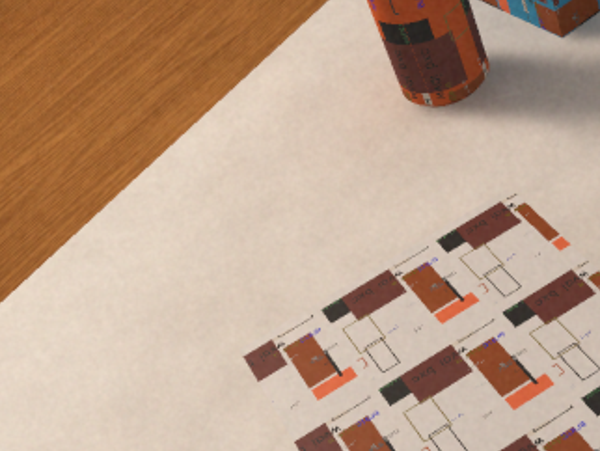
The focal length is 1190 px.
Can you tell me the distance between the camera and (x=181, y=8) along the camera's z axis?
2.698m

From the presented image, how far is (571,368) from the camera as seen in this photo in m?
0.661

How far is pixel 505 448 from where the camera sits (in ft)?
2.091

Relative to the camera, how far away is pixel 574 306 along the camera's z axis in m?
0.694

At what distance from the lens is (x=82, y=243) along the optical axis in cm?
92.9

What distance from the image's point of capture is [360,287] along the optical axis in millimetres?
776

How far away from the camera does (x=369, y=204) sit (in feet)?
2.746

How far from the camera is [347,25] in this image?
1.026 m
